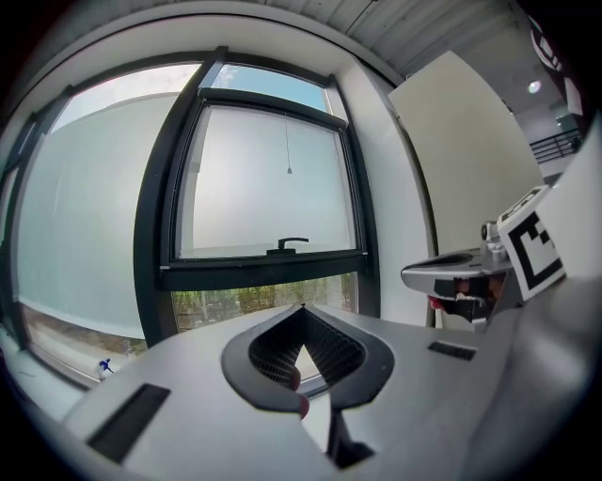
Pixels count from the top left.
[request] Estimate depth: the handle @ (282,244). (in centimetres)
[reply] Approximately 55.2 centimetres.
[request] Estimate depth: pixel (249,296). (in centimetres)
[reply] Approximately 53.4 centimetres.
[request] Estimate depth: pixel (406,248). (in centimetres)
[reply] Approximately 51.6 centimetres.
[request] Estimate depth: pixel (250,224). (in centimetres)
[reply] Approximately 53.8 centimetres.
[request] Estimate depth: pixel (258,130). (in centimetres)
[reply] Approximately 59.8 centimetres.
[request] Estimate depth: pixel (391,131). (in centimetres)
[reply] Approximately 51.5 centimetres.
